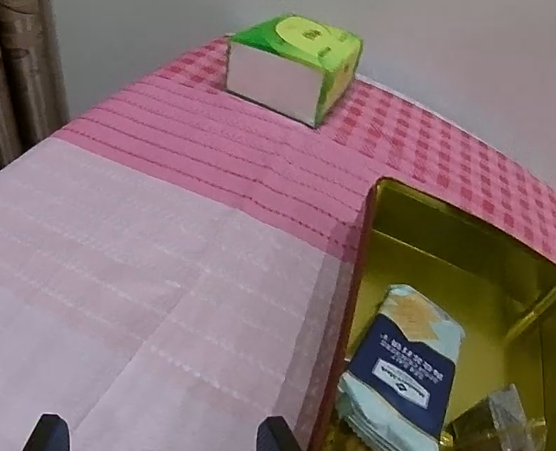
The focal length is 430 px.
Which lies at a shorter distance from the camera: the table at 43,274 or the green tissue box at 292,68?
the table

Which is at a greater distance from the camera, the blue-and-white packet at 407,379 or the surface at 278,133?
the surface at 278,133

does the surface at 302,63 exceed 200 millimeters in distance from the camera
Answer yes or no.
yes

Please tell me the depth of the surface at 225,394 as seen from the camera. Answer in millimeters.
199 millimeters

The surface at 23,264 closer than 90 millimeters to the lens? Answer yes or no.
no

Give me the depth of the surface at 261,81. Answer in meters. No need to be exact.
0.38 meters

